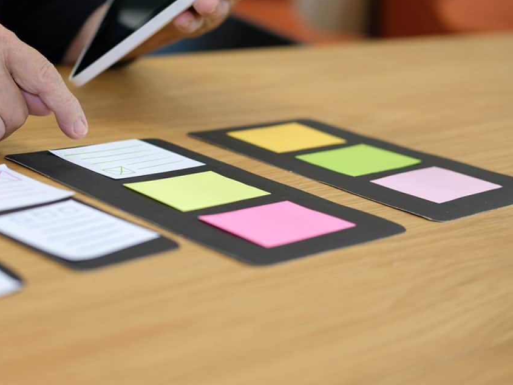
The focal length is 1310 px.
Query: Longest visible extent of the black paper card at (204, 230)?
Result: The true length of the black paper card at (204, 230), not its pixel size, is 26.6 cm.
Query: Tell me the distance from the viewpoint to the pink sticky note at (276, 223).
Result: Seen from the camera, the pink sticky note at (276, 223) lies at a depth of 86.3 cm.
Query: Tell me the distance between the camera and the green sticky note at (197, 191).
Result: The photo places the green sticky note at (197, 191) at a depth of 90.8 cm.
